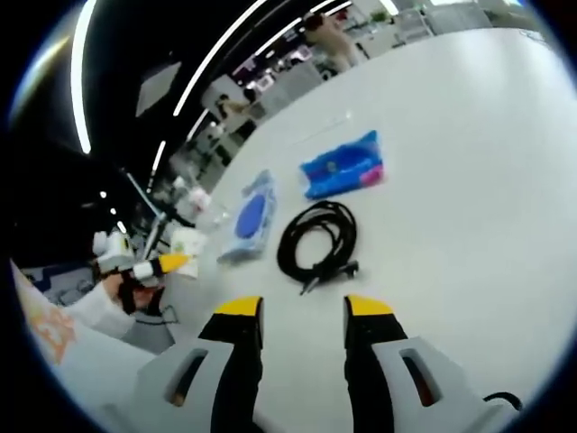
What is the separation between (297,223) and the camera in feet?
0.890

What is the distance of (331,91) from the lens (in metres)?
0.619

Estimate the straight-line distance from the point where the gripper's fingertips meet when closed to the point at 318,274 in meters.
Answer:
0.057

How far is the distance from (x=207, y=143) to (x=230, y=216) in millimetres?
4538

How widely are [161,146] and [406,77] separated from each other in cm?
536.4

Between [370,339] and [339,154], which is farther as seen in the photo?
[339,154]

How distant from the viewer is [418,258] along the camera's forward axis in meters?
0.140

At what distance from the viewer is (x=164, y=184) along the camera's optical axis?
4143 mm

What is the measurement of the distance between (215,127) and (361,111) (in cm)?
449.5

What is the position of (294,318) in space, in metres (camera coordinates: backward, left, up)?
(-0.185, 0.005, -0.118)

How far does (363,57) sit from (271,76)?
69.13 inches

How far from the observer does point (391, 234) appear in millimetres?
173

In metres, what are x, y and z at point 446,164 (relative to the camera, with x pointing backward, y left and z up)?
(-0.164, -0.167, 0.053)

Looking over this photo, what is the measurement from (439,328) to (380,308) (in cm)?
7.2

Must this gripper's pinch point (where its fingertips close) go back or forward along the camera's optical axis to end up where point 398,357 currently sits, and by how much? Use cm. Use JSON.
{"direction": "back", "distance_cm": 8.0}

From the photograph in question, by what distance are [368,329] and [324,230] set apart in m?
0.172

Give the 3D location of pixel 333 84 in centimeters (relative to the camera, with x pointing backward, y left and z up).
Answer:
(-67.6, -14.5, 54.1)

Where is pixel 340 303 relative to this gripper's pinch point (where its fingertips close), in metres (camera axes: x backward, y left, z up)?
(-0.037, -0.028, -0.033)

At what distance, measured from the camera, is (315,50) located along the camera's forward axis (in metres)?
2.309

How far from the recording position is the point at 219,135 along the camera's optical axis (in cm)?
398.4

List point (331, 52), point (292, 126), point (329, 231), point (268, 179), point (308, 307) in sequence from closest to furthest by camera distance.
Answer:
point (308, 307) < point (329, 231) < point (268, 179) < point (292, 126) < point (331, 52)

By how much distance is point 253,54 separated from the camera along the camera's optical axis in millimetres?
2696

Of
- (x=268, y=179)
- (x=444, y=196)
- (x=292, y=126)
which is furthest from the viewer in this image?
(x=292, y=126)

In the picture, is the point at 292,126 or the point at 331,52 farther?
the point at 331,52

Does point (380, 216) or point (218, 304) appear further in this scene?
point (218, 304)

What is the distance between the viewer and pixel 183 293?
1.423 ft

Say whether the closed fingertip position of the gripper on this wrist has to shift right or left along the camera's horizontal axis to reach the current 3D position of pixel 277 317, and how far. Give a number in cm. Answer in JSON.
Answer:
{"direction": "left", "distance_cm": 3.7}
